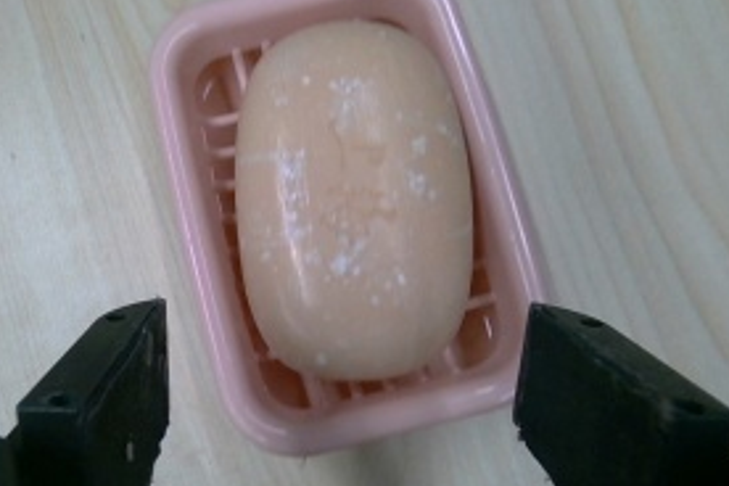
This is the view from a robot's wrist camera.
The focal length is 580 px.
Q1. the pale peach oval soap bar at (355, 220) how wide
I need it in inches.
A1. 2.2 in

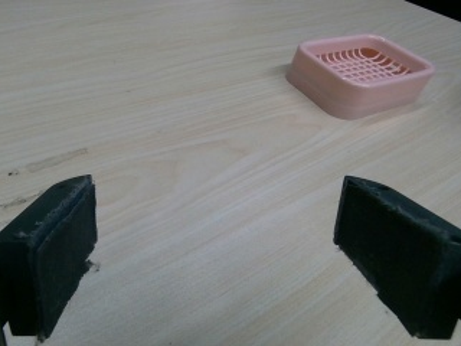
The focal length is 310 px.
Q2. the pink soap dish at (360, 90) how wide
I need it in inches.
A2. 5.2 in

